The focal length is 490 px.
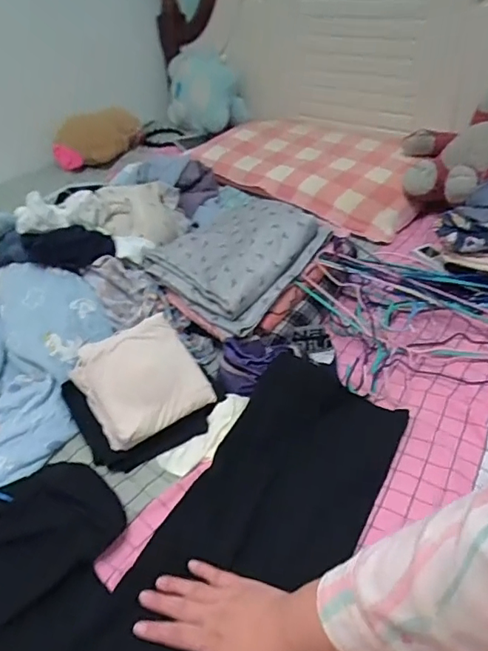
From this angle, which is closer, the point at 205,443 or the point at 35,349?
the point at 205,443

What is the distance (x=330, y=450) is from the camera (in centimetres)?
69.2

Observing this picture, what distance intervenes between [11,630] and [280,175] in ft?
3.60

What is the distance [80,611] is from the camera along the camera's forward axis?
53.2cm

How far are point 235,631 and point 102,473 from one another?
0.29 m

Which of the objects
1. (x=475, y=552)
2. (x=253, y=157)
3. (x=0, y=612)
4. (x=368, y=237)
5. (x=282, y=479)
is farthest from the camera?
(x=253, y=157)

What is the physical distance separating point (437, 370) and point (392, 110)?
2.804ft

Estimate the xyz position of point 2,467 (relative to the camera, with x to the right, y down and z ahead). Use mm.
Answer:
(-325, 191, 665)

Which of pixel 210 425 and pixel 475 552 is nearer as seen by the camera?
pixel 475 552

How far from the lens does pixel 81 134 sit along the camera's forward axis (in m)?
1.44

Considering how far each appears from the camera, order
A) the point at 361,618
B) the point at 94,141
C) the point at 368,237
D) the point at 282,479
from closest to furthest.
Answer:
the point at 361,618 → the point at 282,479 → the point at 368,237 → the point at 94,141

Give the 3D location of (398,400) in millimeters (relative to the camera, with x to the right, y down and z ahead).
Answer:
(230, 112, 739)

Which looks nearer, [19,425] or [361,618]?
[361,618]

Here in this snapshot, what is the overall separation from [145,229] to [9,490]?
1.638 ft

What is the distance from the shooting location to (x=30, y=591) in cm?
54.0

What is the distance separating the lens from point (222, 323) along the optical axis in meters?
0.81

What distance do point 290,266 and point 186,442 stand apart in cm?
34.0

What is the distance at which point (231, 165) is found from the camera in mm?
1309

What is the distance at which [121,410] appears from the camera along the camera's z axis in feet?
2.23

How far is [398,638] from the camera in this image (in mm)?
366

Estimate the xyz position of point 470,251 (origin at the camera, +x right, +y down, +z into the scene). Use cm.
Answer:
(40.3, -13.1, 87.9)

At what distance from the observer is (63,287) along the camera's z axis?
2.754ft

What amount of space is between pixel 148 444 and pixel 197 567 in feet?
0.68
